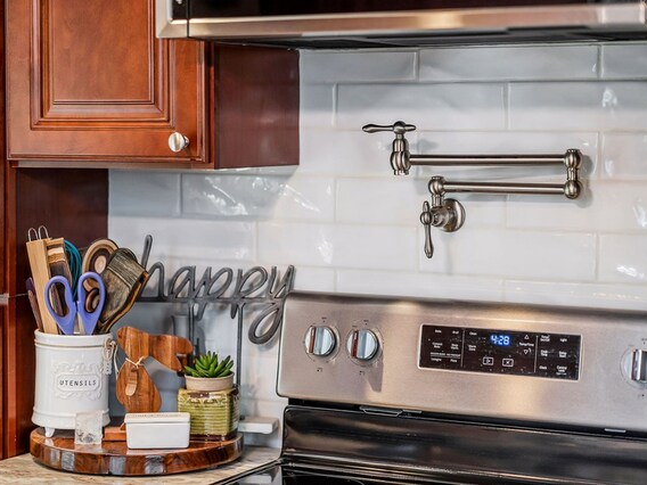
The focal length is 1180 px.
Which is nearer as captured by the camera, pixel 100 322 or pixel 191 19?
pixel 191 19

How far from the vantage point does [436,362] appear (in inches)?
72.2

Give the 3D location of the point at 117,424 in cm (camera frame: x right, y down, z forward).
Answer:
(-35, 31, 201)

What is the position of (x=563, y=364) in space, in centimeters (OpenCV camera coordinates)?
(36, 18, 176)

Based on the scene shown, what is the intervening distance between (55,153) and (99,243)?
0.57 feet

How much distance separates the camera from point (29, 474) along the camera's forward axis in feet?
5.97

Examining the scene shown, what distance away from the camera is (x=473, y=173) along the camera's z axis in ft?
6.15

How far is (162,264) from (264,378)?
268 millimetres

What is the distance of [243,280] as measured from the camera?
200 cm

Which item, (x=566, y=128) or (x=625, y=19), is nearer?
(x=625, y=19)

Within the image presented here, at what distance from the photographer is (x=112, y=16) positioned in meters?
1.80

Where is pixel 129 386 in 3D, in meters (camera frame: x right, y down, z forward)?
(-0.32, 0.23, 1.92)

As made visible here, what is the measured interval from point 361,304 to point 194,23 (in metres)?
0.54

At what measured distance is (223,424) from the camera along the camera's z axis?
1.90 metres

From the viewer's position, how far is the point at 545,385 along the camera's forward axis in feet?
5.79

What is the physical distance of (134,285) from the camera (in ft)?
6.29

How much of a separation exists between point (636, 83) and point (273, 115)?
574 mm

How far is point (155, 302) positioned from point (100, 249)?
17 cm

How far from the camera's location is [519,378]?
1.78m

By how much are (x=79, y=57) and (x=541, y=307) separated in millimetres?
811

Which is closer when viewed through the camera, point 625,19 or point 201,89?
point 625,19
